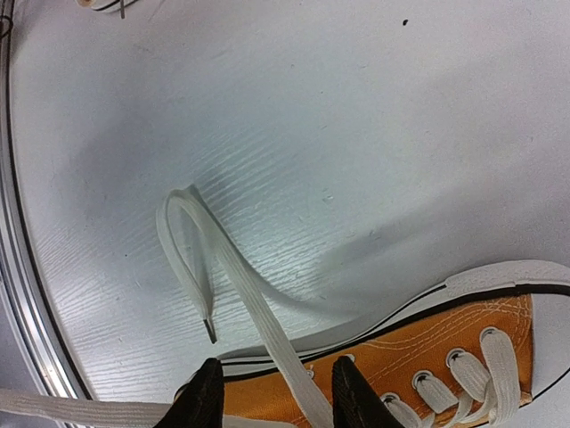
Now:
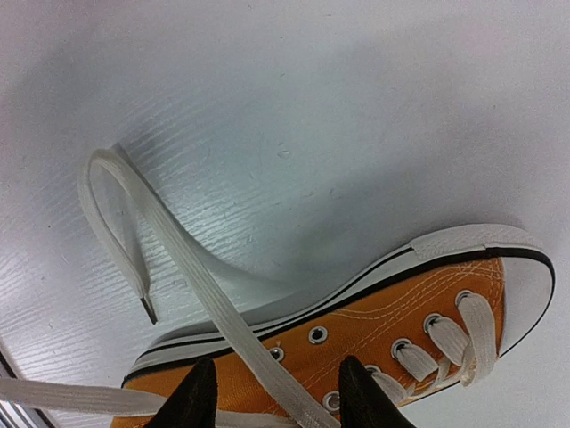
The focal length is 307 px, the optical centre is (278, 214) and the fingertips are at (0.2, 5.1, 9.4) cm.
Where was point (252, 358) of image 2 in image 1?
[291, 376]
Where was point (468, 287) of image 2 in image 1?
[493, 324]
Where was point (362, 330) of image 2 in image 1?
[386, 359]
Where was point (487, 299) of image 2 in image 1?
[511, 336]
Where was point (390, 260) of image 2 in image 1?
[424, 296]
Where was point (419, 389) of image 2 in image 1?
[440, 421]
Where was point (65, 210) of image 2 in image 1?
[141, 242]
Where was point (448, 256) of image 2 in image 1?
[477, 293]
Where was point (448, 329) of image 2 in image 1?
[468, 364]
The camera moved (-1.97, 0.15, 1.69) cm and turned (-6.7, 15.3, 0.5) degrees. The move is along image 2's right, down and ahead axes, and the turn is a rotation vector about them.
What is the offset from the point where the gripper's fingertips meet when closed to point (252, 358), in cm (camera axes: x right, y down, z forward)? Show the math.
In image 1: (291, 376)
Lens distortion: noticeable, but triangulation still works here
With the camera's turn undone = (291, 376) rotated by (6.7, -15.3, -0.5) degrees = (210, 336)
Parallax in x = 210 - 252 = -42 px
Pixels from centre = 210 - 278 = -68 px
Depth = (focal length × move right - pixels from centre × move ahead) / parallax = (307 × (-1.97) - (-68) × 1.69) / (-42) = (-604.79 - (-114.92)) / (-42) = -489.87 / (-42) = 11.7 cm
Right of the camera ≈ -1.1 cm
Down from the camera ≈ 5.9 cm
Offset = (right, down, depth) - fingertips = (-1.1, 5.9, 11.7) - (0.2, 5.1, 9.4) = (-1.3, 0.8, 2.3) cm
Is that point where the fingertips would close? no
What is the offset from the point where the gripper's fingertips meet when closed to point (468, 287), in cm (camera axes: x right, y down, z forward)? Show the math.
In image 1: (493, 324)
Lens distortion: too large to triangulate
Estimated depth ≈ 11.0 cm
Right of the camera ≈ 8.0 cm
Down from the camera ≈ 3.1 cm
Offset = (right, down, depth) - fingertips = (8.0, 3.1, 11.0) - (0.2, 5.1, 9.4) = (7.8, -2.0, 1.6) cm
Is that point where the fingertips would close? no
